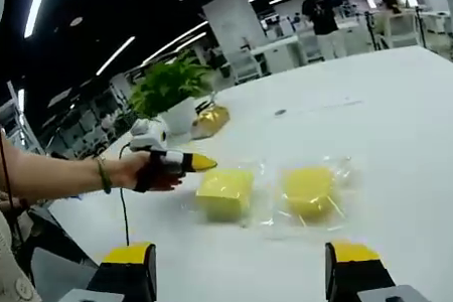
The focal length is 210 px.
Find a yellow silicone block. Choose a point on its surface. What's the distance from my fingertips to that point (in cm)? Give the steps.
Where the fingertips would meet: pixel (257, 239), depth ≈ 12.8 cm
Yellow silicone block: pixel (223, 193), depth ≈ 35.0 cm
Ahead = object depth - fingertip depth = 35.0 - 12.8 = 22.2 cm
Right of the fingertips ≈ -3.8 cm
Down from the fingertips ≈ 1.3 cm
Distance = sqrt(ahead^2 + right^2 + down^2) = sqrt(22.2^2 + (-3.8)^2 + 1.3^2) = 22.6 cm
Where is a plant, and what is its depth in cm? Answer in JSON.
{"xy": [176, 81], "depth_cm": 79.5}
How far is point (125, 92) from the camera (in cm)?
463.3
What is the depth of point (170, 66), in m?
0.78
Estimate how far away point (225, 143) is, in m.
0.63
